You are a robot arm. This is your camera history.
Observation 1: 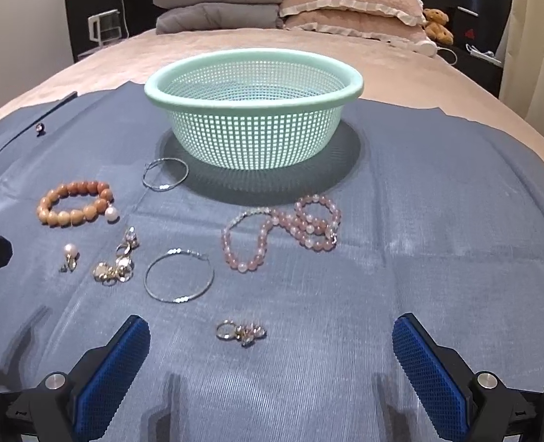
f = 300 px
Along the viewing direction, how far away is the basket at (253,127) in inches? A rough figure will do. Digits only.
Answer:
8
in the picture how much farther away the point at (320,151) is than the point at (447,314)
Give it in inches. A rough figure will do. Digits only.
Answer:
5
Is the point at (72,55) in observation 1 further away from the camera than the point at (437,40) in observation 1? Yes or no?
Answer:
yes
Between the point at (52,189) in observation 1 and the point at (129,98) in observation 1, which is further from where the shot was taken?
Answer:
point at (129,98) in observation 1
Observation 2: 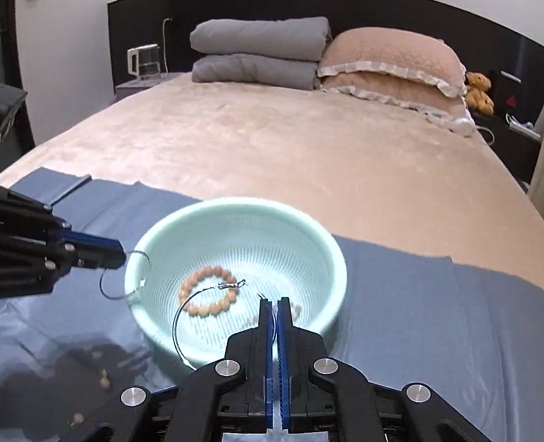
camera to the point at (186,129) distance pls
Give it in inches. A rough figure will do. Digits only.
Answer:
29
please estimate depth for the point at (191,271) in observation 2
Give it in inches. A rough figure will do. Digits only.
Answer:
13
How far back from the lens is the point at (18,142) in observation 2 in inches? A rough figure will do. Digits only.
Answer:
49
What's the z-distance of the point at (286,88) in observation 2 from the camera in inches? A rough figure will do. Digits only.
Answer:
45
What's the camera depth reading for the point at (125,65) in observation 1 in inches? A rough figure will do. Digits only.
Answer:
25
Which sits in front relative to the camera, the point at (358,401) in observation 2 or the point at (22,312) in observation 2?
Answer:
point at (358,401) in observation 2
